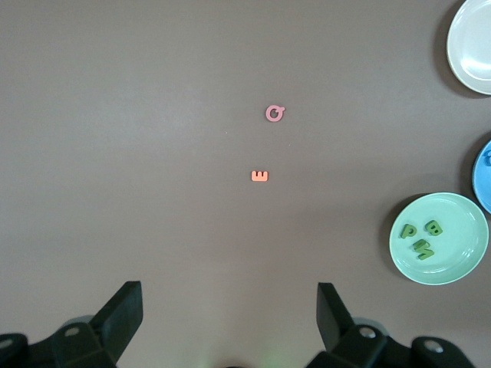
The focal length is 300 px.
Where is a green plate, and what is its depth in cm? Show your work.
Location: (447, 221)
Opposite edges: (439, 193), (439, 284)
Apparent size = 284 - 193 = 91 px
Physical size: about 19.5 cm
Distance from the camera = focal length * physical size / apparent size = 300 * 19.5 / 91 = 64.3 cm
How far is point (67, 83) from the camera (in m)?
0.601
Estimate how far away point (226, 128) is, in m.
0.606
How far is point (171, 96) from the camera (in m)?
0.599
